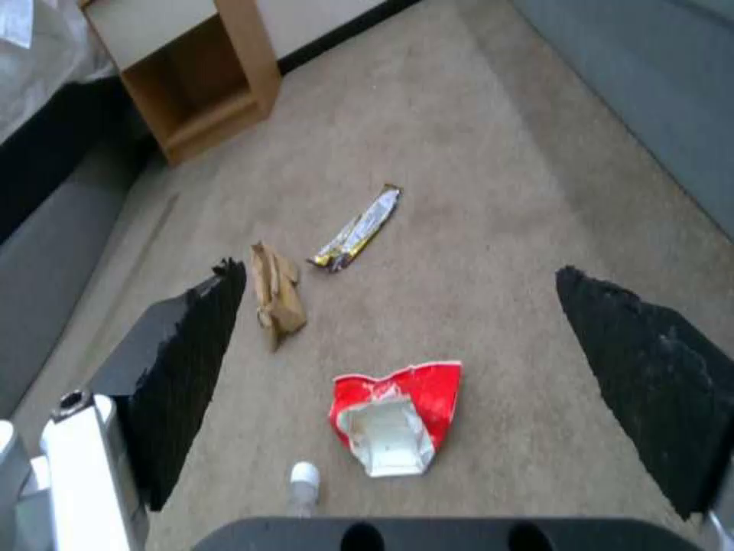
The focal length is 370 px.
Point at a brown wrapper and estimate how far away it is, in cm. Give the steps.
Position in the image: (276, 295)
Endpoints: (268, 245), (285, 336)
Size in the image = √((285 − 268)² + (336 − 245)²) = 93 px
True size ≈ 15.3 cm
Depth = focal length × true size ÷ size in the image = 370 × 15.3 ÷ 93 = 60.9 cm
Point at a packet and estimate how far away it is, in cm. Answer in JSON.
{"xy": [397, 418], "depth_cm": 38.8}
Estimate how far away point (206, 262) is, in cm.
85.3
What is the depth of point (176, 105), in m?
1.403
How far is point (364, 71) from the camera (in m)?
1.180
